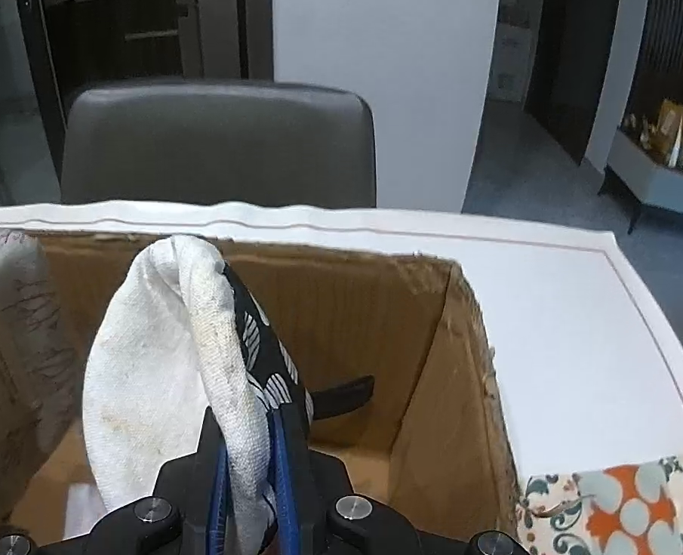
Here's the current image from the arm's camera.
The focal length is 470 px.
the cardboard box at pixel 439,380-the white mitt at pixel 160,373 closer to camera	white mitt
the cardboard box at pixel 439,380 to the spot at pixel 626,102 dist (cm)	245.2
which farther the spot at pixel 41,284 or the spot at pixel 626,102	spot at pixel 626,102
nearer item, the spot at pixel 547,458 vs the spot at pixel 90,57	spot at pixel 547,458
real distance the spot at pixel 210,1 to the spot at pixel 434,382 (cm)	135.4
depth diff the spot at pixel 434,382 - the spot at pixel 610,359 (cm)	-16.3
